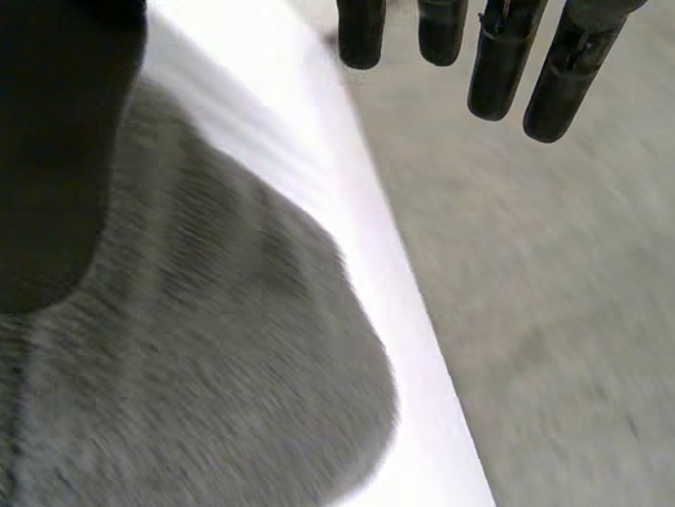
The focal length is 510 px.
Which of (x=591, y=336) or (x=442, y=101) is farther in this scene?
(x=442, y=101)

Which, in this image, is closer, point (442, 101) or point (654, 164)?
point (654, 164)

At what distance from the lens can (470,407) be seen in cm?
61.5

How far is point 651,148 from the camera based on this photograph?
0.585 m

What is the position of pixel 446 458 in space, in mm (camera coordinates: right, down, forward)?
(108, 203, 507)

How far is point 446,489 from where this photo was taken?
0.475 m

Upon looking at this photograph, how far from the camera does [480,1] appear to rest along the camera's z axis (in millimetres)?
753

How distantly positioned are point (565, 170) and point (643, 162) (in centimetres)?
8.4

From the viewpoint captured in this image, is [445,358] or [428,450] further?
[445,358]

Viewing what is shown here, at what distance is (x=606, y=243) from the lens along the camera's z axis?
0.585 meters

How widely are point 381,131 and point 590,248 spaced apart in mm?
346

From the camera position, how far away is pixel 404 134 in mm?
759

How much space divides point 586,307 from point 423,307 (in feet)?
0.628

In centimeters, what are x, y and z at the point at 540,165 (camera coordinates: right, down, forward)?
(25.9, -11.2, 64.6)

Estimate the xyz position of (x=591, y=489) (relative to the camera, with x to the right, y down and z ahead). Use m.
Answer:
(0.267, 0.248, 0.534)

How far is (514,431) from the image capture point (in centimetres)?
58.5

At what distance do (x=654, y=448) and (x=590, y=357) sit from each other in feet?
0.345

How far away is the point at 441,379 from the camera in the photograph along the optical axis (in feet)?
1.954

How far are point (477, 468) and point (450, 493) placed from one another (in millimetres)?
105

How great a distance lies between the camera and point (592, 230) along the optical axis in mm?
596

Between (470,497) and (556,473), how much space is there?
0.108 m
